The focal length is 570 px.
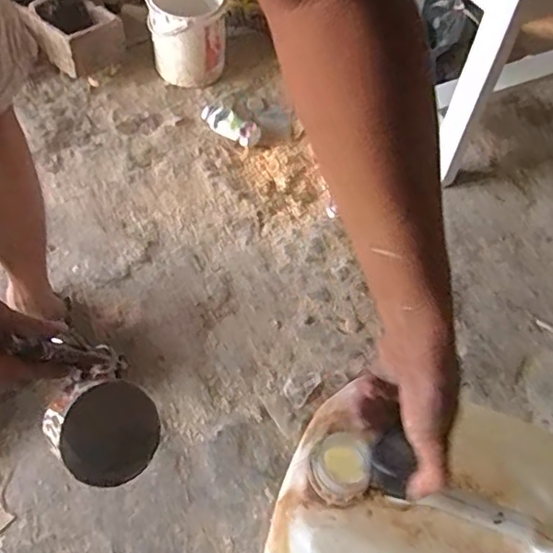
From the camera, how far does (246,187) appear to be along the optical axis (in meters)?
1.281

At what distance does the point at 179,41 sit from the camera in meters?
1.348

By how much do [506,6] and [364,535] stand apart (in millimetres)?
835

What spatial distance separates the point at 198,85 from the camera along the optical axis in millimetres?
1433

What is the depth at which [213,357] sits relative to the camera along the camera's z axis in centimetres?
104.0

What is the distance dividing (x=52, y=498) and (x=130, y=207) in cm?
60.1

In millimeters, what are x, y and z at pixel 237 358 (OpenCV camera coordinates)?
(-73, 153, 1043)

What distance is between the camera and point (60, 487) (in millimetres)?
884

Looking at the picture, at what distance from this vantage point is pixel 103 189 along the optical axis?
1234 mm

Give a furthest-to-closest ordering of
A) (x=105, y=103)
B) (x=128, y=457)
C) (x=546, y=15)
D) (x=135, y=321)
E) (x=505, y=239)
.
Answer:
(x=546, y=15)
(x=105, y=103)
(x=505, y=239)
(x=135, y=321)
(x=128, y=457)

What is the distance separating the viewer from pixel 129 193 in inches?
48.81

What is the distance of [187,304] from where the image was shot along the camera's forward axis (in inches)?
43.10

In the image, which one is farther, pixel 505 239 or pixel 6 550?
pixel 505 239

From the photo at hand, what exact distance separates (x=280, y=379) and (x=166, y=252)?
14.02 inches

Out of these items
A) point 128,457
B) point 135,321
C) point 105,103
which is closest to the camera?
point 128,457

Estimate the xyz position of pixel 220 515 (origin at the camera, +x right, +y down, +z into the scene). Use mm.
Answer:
(-87, 373, 874)

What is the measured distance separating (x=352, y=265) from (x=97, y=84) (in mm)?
793

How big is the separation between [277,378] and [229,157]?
1.884 ft

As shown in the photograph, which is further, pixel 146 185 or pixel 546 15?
pixel 546 15

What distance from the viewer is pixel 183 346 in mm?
1048

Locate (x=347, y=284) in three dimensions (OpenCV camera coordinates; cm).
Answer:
(14.1, 1.6, 112.5)

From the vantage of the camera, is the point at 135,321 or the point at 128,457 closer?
the point at 128,457

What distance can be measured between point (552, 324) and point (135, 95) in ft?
3.559
